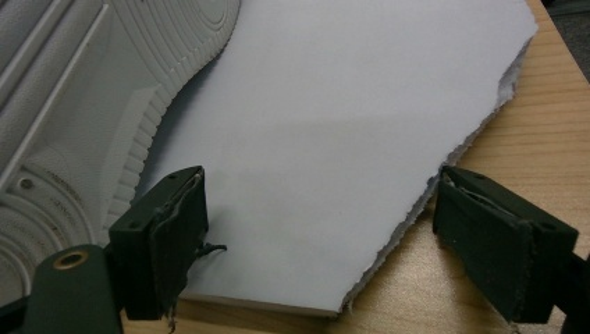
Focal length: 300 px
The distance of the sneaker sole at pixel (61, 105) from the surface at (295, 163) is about 7.7cm.
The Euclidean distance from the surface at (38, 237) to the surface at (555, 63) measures 20.1cm.
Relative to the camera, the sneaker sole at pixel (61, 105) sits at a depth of 9.0cm.
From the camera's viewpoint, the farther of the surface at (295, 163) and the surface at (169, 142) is the surface at (169, 142).
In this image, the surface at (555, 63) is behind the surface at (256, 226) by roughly 2.3cm.
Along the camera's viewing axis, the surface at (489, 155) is 11.5cm out.
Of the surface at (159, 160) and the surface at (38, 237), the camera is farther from the surface at (159, 160).
